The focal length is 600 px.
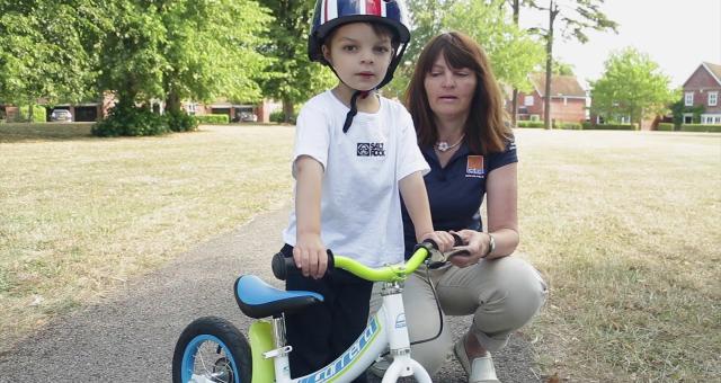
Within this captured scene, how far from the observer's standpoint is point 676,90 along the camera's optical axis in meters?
67.1

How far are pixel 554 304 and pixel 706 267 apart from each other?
188 cm

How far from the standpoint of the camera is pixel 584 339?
3.50 m

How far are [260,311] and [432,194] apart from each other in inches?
48.5

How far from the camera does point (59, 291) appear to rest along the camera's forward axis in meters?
4.38

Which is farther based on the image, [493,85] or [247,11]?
[247,11]

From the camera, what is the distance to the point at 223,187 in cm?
1000

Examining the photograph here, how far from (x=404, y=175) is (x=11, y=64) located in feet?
62.8

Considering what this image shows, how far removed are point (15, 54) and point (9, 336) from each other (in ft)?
57.4

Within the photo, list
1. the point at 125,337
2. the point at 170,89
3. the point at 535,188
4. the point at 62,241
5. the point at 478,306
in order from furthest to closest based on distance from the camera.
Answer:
the point at 170,89, the point at 535,188, the point at 62,241, the point at 125,337, the point at 478,306

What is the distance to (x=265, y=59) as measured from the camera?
29203 millimetres

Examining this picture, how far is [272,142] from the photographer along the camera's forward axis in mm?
22969

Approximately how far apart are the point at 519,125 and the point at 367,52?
6438 centimetres

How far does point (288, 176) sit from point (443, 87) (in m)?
9.16

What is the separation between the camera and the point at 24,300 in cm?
416

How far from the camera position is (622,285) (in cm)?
449

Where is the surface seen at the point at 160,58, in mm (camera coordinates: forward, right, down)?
(20969, -7009, -4679)

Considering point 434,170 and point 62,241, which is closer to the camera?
point 434,170

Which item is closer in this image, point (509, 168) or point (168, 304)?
point (509, 168)

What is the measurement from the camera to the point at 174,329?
3.76 metres

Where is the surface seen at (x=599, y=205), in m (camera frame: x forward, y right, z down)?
(8.67, 3.47, 0.20)

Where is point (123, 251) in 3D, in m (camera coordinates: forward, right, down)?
(5.51, -2.18, 0.55)

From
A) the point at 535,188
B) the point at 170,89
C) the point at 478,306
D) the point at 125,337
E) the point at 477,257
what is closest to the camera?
the point at 477,257
